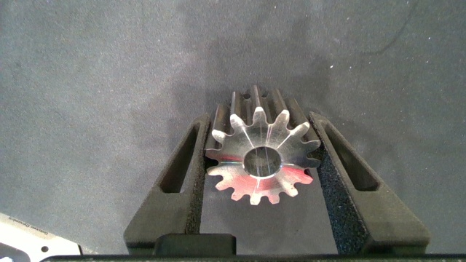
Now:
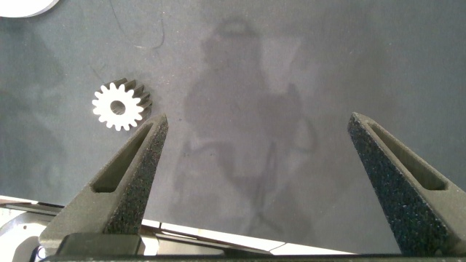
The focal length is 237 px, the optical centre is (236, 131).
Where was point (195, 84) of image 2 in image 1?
[389, 142]
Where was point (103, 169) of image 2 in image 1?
on the gripper
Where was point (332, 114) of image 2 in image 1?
out of view
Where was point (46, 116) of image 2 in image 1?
[82, 100]
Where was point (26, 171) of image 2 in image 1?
[13, 173]
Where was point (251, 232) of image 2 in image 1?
out of view
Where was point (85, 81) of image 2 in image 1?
[188, 65]
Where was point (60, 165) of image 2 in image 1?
[76, 183]
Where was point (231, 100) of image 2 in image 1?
[428, 187]
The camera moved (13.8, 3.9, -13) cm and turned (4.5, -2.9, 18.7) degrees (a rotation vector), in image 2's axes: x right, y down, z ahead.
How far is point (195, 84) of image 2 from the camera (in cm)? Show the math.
In image 1: (389, 142)
Lens distortion: small
With the camera's turn undone = (389, 142) rotated by (-4.5, 2.9, -18.7) degrees = (404, 108)
Parallax in x = 404 − 195 = 209 px
Pixels from centre = 404 − 236 = 168 px
Depth = (focal length × move right − pixels from centre × move ahead) ÷ parallax = (237 × 13.8 − 168 × (-13)) ÷ 209 = (3270.6 − (-2184)) ÷ 209 = 5454.6 ÷ 209 = 26.1 cm
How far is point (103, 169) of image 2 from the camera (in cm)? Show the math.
In image 1: it moves with the camera, so can't triangulate
Estimated depth ≈ 8.4 cm
